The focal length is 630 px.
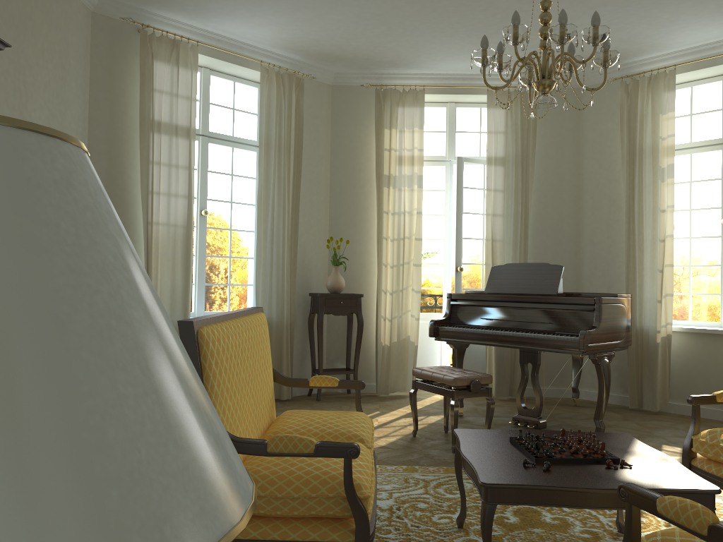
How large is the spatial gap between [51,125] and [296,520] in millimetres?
3854

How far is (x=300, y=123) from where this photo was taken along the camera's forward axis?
21.7 ft

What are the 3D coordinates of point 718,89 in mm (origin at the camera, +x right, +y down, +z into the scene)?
(3604, -1829, 6323)

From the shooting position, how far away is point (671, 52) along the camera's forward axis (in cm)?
626

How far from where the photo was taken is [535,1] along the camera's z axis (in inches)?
205

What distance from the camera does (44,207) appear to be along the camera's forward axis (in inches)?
9.6

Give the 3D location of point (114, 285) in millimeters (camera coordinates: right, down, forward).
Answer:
(-101, 6, 255)

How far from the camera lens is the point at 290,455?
2.03 meters

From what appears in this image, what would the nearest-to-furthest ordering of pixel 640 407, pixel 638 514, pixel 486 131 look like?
1. pixel 638 514
2. pixel 640 407
3. pixel 486 131

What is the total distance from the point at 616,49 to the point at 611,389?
3504mm

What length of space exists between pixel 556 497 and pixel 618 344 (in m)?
3.00

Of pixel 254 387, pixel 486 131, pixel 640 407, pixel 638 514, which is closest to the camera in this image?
pixel 638 514

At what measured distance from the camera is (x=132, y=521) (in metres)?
0.21

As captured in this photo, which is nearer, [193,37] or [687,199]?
[193,37]

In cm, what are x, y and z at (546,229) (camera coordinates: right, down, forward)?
(209, -47, 705)

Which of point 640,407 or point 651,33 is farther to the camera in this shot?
point 640,407

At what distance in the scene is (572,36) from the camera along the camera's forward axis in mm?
2851

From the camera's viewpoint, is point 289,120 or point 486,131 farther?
point 486,131

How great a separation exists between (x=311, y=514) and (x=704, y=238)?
576 cm

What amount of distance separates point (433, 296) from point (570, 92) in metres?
2.78

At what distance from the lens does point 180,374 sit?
273 millimetres

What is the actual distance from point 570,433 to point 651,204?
4.22 meters

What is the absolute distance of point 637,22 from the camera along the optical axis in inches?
219
